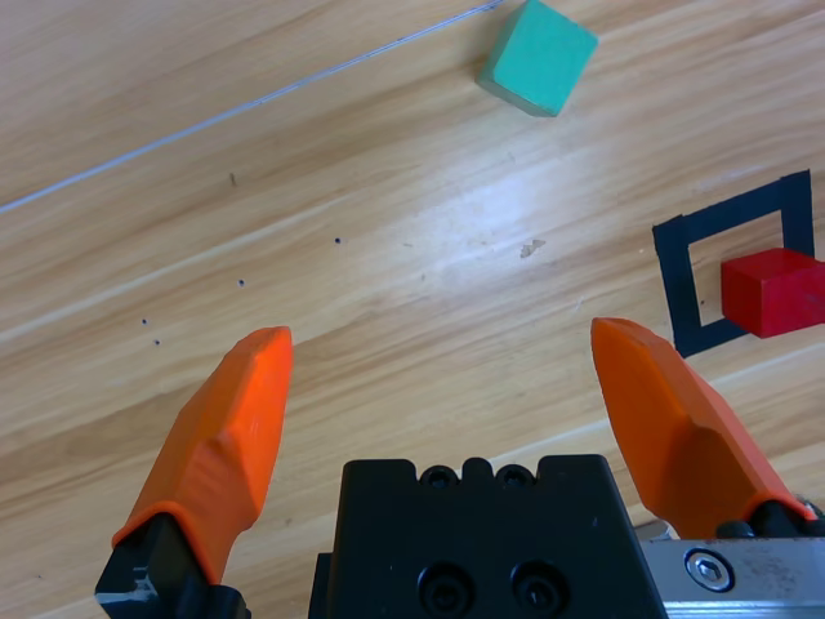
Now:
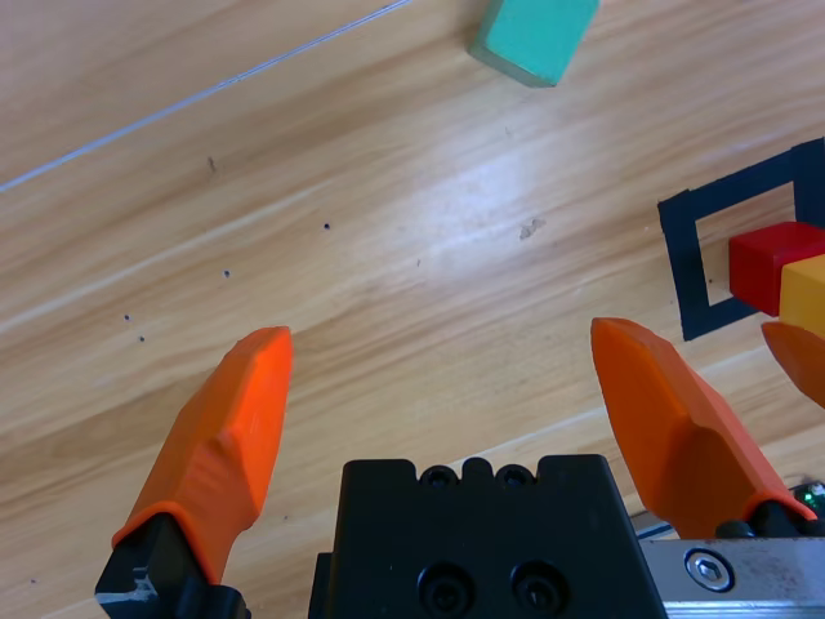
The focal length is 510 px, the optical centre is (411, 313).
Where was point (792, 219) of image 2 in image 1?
[779, 246]
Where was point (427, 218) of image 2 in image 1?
[433, 235]
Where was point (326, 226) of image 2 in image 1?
[337, 240]
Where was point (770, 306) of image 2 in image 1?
[759, 328]
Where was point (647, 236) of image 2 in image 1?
[642, 258]
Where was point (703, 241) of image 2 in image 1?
[695, 265]
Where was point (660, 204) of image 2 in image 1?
[655, 228]
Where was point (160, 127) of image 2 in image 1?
[185, 143]
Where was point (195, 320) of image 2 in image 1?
[209, 326]
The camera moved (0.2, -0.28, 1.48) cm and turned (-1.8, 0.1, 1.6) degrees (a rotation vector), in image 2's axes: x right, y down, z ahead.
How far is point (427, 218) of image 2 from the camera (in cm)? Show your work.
In image 1: (433, 235)
Lens distortion: small
Without the rotation = (433, 235) rotated by (1.8, -0.1, -1.6) degrees = (430, 218)
Disparity in x = 430 − 427 = 3 px, too small to triangulate
Depth ≈ 29.9 cm
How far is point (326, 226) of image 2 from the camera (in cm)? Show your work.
In image 1: (337, 240)
Lens distortion: small
Without the rotation = (337, 240) rotated by (1.8, -0.1, -1.6) degrees = (333, 226)
Disparity in x = 333 − 326 = 7 px, too small to triangulate
Depth ≈ 29.7 cm
